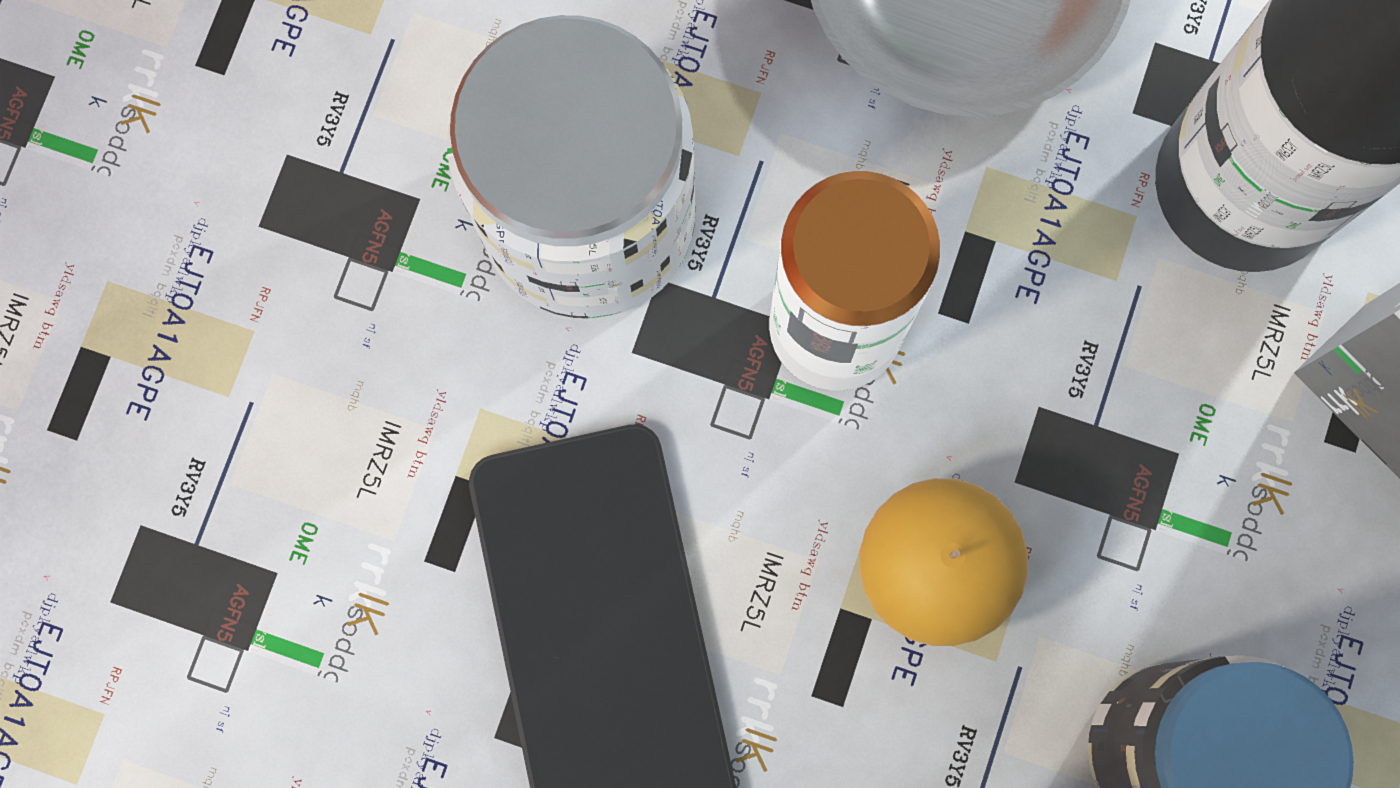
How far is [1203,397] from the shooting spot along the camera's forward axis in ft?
2.468

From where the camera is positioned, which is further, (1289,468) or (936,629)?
(1289,468)

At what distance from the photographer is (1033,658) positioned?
73.5 centimetres

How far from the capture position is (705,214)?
76.6cm

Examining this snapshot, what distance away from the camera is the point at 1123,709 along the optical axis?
67.9 centimetres

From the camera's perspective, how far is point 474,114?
2.123 ft

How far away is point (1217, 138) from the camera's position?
0.678 meters

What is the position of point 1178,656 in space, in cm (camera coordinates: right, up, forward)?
(18.5, -10.2, 73.5)

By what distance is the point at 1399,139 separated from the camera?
1.926 feet

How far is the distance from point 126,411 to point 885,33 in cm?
34.1

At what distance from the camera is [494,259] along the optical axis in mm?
719

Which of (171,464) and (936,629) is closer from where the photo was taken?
(936,629)

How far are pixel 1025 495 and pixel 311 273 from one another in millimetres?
298

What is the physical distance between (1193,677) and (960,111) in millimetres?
242

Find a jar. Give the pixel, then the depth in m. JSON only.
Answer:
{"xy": [575, 165], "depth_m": 0.644}

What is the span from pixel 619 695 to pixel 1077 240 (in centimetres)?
25.7

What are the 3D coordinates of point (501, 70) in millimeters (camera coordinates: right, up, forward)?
(-68, 111, 650)

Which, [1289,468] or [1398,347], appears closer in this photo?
[1398,347]
